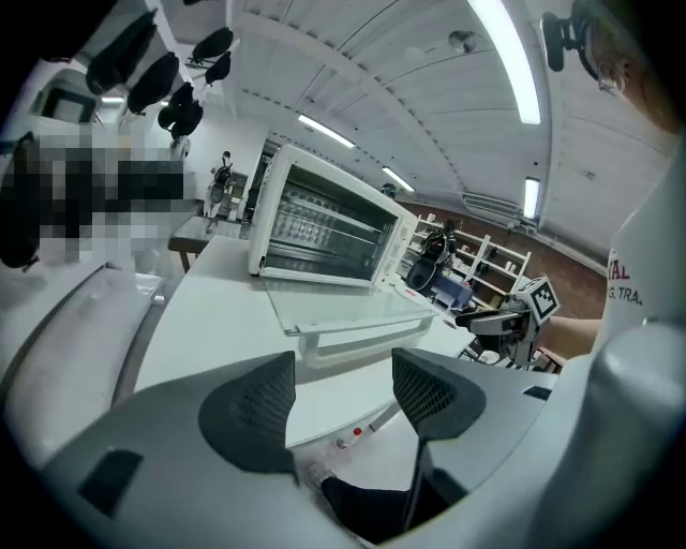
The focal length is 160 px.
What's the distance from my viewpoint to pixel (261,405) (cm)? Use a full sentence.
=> Relative to the camera, pixel (261,405) sits at a depth of 5.5 centimetres.
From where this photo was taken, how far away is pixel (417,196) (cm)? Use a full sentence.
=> Seen from the camera, pixel (417,196) lies at a depth of 450.8 centimetres.
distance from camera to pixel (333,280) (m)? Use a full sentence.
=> Seen from the camera, pixel (333,280) lies at a depth of 0.413 metres.
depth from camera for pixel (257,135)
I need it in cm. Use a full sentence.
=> In this image, the depth of pixel (257,135) is roughly 317.2 centimetres.
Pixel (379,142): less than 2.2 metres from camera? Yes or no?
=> No.
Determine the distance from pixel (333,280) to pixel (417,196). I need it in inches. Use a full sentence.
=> The distance from pixel (333,280) to pixel (417,196) is 207.4 inches.
